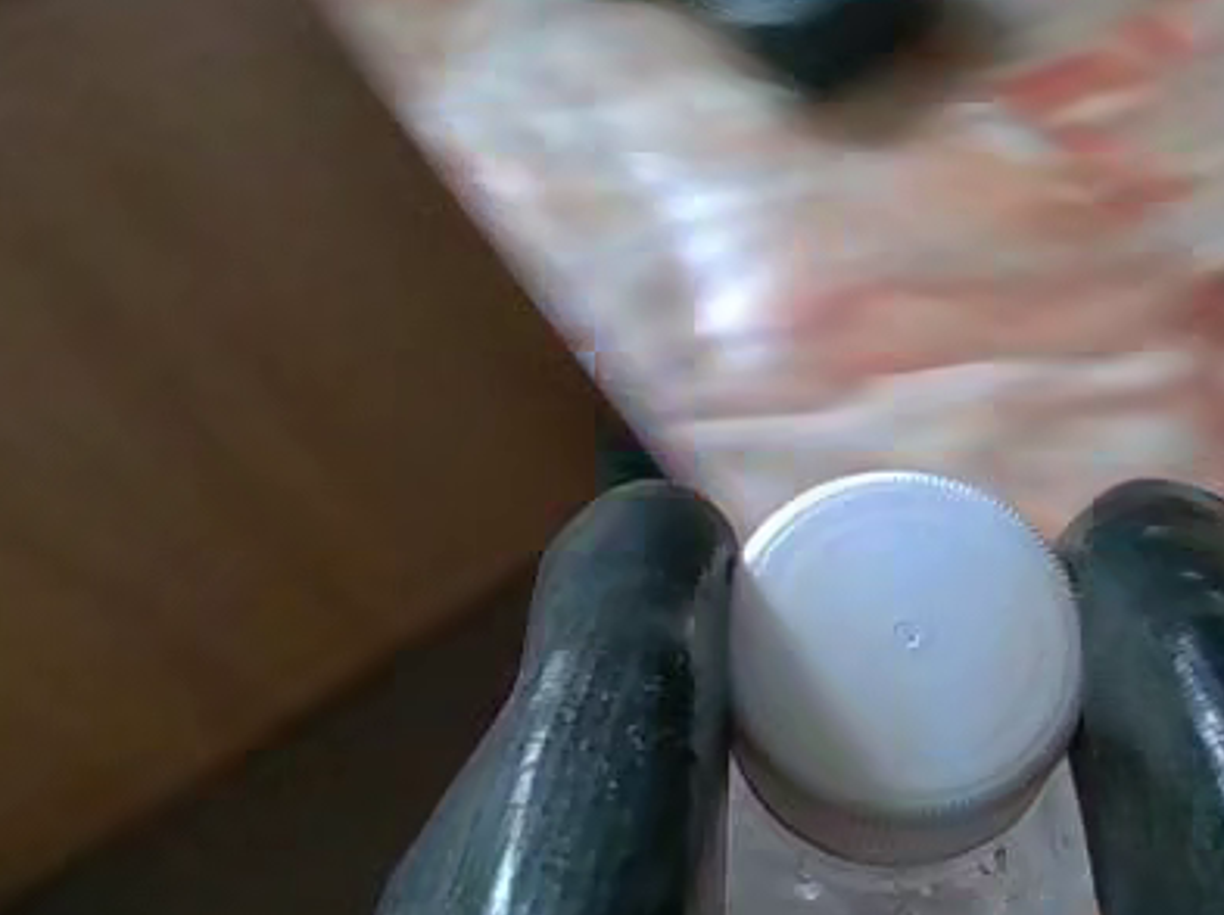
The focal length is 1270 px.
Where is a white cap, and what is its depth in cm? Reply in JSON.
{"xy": [901, 608], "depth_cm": 9.2}
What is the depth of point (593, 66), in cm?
49.7
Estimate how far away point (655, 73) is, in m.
0.48
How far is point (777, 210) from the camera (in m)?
0.41
